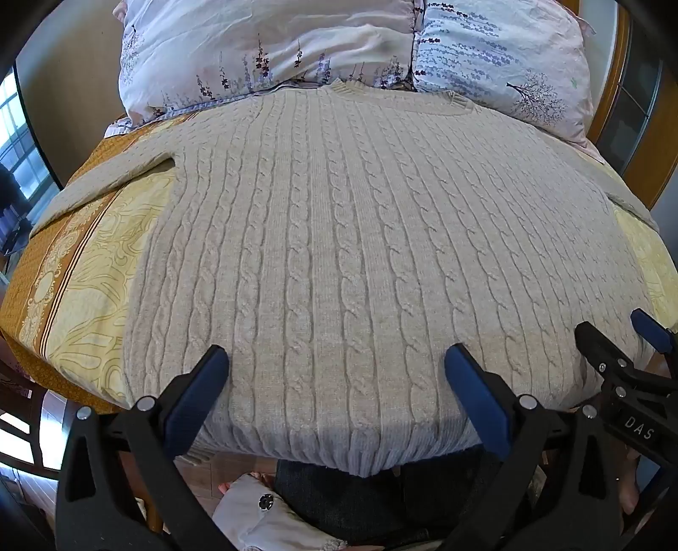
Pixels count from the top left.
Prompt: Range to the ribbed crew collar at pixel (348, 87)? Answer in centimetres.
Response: Roughly 30 centimetres.

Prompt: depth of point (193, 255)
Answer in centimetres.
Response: Maybe 14 centimetres.

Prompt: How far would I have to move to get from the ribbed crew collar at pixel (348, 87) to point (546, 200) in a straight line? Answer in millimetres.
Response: It's about 292 millimetres.

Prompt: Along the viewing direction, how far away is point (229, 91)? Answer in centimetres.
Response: The camera is 31 centimetres from point (229, 91).

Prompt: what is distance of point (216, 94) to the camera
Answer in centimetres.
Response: Looks like 31 centimetres.

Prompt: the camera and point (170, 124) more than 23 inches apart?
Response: No

